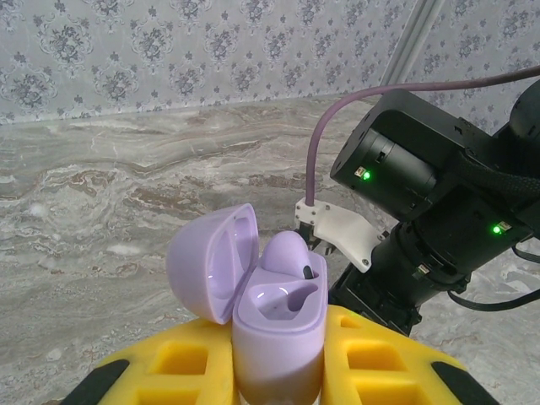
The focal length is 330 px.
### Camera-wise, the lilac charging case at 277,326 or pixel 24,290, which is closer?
The lilac charging case at 277,326

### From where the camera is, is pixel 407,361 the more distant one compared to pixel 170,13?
No

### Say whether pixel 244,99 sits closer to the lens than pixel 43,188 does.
No

